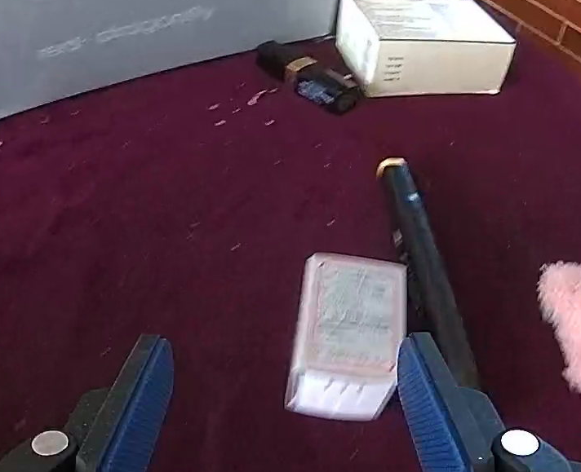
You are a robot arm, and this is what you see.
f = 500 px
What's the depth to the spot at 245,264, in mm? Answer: 213 mm.
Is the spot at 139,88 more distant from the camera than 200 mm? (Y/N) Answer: Y.
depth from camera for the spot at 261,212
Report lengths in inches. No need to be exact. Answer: 9 in.
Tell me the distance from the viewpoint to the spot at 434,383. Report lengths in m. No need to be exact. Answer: 0.09 m.
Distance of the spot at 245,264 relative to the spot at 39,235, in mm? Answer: 100 mm.
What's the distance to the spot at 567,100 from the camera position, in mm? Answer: 314 mm.
